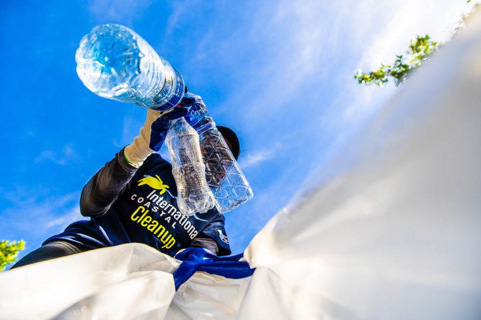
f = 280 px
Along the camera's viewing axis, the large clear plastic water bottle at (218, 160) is 577mm out.
